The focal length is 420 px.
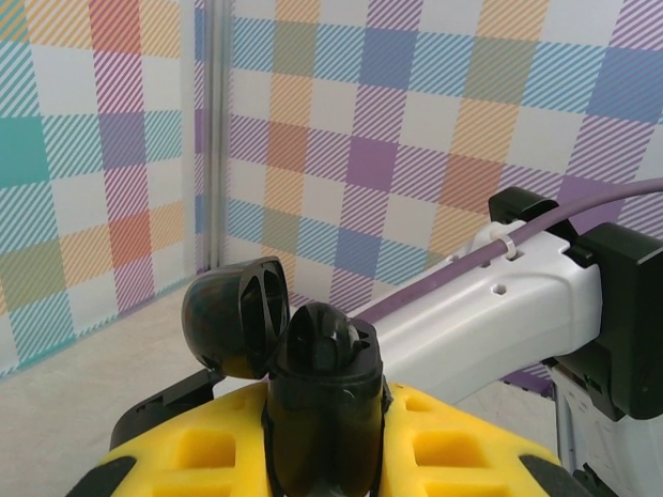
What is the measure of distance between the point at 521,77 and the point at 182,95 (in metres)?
0.58

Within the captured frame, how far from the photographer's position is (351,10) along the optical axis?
0.70 m

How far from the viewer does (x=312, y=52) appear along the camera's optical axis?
746 mm

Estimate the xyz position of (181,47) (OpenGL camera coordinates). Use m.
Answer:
(-0.271, 0.363, -0.750)

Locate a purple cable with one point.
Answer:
(586,206)

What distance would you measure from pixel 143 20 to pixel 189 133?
0.692 ft

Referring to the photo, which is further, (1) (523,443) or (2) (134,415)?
(2) (134,415)

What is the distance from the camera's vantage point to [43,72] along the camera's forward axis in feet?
1.79

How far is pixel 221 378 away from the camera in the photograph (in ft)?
0.64

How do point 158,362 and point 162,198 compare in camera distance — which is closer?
point 158,362

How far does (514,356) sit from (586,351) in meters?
0.06

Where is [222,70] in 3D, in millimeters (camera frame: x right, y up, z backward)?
(-212, 348, -813)

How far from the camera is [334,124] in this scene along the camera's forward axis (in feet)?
2.53

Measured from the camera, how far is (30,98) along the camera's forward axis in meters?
0.54

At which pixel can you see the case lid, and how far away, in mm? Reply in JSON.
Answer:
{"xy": [231, 315], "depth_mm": 68}

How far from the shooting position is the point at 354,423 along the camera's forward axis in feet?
0.22

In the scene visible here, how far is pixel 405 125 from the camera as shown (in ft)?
2.35

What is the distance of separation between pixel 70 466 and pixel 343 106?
660 millimetres

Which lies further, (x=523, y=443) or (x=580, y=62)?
(x=580, y=62)
